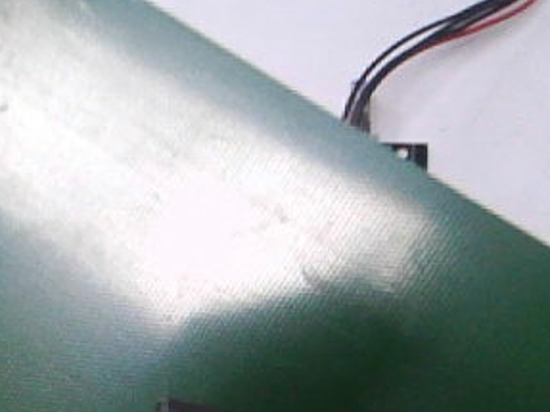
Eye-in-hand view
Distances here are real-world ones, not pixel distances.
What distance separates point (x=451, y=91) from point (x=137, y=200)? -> Point (x=451, y=91) and point (x=137, y=200) sit about 0.115 meters from each other.
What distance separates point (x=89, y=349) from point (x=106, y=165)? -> Point (x=89, y=349) and point (x=106, y=165) sit about 0.039 meters from each other.
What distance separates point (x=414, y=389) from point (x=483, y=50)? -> Point (x=414, y=389) and point (x=483, y=50) sit about 0.121 meters from each other.
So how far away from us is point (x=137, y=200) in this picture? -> As far as I can tell, point (x=137, y=200) is 0.199 meters from the camera.
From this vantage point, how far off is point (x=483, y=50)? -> As far as I can tell, point (x=483, y=50) is 0.278 meters from the camera.
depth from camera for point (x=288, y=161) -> Relative to the camera, point (x=288, y=161) sits at a depth of 0.199 meters.
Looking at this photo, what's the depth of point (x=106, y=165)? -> The estimated depth of point (x=106, y=165) from the camera is 0.200 meters.
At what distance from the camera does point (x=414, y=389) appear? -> The distance from the camera to point (x=414, y=389) is 0.193 meters.
